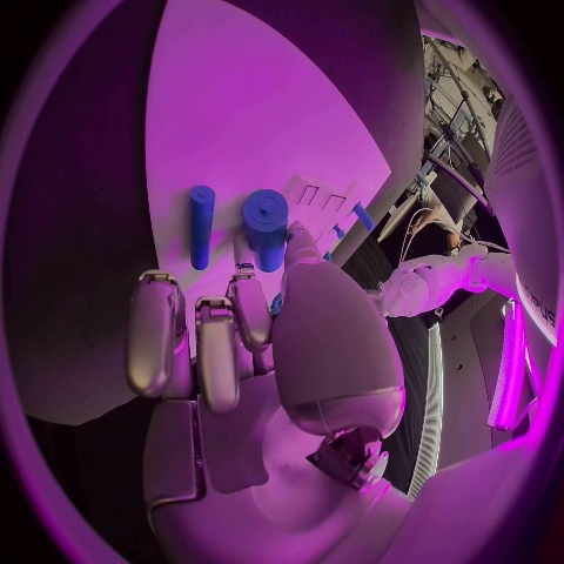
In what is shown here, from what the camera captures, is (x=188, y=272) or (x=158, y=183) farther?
(x=188, y=272)

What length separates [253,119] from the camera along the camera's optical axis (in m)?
0.069

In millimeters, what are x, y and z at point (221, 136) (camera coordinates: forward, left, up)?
(67, 29, 61)

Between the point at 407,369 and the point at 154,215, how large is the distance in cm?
211.6

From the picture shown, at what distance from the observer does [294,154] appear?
0.105 metres

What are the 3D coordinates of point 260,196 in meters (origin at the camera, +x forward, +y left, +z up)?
(0.108, 0.012, 0.049)

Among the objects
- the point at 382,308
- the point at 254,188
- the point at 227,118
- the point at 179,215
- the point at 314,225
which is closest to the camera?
the point at 227,118

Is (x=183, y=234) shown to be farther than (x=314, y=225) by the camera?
No

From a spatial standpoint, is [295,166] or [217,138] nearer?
[217,138]

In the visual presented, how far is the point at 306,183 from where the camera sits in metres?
0.121

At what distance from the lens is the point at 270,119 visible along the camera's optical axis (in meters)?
0.074

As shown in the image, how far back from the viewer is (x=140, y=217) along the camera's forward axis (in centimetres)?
6.9

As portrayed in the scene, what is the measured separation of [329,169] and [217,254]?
12.9cm

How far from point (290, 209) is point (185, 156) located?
0.096m

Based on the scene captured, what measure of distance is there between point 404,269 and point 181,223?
0.440 meters

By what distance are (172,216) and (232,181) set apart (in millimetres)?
42

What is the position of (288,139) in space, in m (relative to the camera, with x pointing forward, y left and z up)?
(0.092, -0.008, 0.078)

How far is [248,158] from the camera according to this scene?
0.086 meters

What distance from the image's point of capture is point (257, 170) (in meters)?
0.098

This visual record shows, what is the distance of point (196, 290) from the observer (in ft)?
0.485

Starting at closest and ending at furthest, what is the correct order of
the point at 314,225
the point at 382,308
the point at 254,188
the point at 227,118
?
the point at 227,118
the point at 254,188
the point at 314,225
the point at 382,308

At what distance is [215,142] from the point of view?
67mm

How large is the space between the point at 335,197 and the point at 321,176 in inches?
0.89
